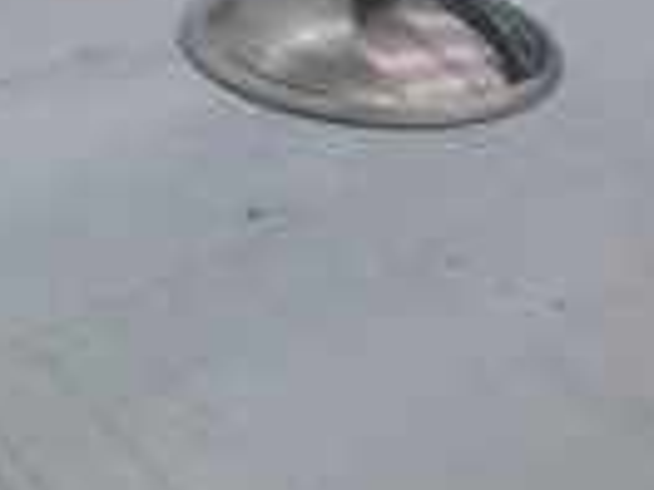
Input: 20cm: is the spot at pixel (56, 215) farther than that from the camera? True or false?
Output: True.
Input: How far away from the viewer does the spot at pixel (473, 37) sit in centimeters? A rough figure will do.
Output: 42cm.
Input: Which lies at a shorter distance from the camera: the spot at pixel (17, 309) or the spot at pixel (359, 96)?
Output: The spot at pixel (17, 309).
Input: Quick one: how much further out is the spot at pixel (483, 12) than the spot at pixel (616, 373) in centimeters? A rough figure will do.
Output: 17cm.
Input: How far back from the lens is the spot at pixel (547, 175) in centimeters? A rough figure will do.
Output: 35cm.
